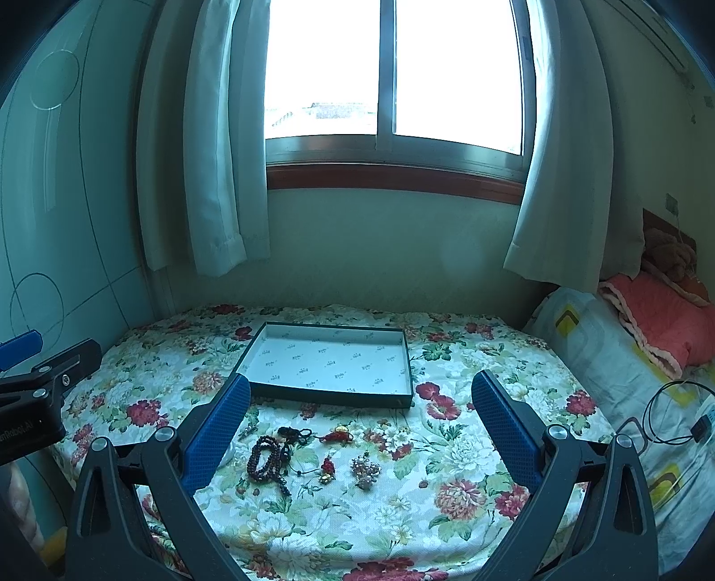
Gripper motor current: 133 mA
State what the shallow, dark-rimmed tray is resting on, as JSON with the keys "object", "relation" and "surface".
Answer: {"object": "shallow dark-rimmed tray", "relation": "on", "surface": "floral cloth"}
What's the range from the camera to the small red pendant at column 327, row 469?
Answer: It's roughly 33.2 cm from the lens.
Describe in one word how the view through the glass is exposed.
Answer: Overexposed
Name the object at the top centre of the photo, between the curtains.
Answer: A window
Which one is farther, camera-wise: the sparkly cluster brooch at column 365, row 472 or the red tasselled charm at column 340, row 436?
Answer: the red tasselled charm
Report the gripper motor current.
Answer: 133 mA
